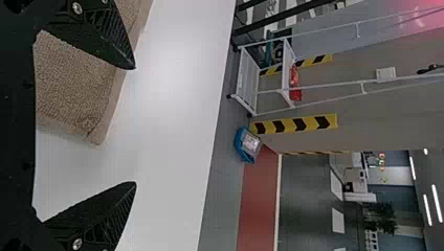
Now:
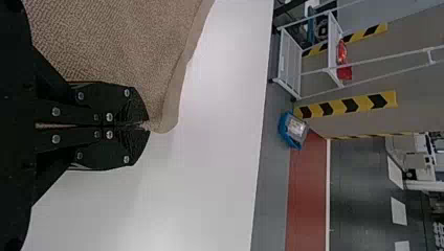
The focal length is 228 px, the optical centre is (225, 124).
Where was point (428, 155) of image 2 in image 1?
[362, 170]
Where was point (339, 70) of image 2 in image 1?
[291, 92]
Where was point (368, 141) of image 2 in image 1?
[314, 157]
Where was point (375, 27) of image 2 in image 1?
[322, 56]
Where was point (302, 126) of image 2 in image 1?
[256, 141]
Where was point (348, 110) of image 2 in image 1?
[297, 128]
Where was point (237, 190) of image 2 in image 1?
[184, 215]
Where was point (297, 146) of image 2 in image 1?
[251, 160]
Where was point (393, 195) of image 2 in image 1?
[333, 206]
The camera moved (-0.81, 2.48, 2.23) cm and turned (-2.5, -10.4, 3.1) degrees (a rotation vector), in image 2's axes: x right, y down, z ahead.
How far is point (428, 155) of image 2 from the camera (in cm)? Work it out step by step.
Same point in image 1: (362, 170)
Lens distortion: small
Corrected for the turn = (362, 170) rotated by (2.5, 10.4, -3.1) degrees = (427, 156)
Shift in x = 427 - 428 = -1 px, too small to triangulate
Estimated depth ~ 672.1 cm
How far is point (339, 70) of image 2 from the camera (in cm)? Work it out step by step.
Same point in image 1: (291, 92)
Lens distortion: small
Corrected for the turn = (291, 92) rotated by (2.5, 10.4, -3.1) degrees = (337, 74)
Shift in y = 74 - 70 = 4 px, too small to triangulate
Estimated depth ~ 174.2 cm
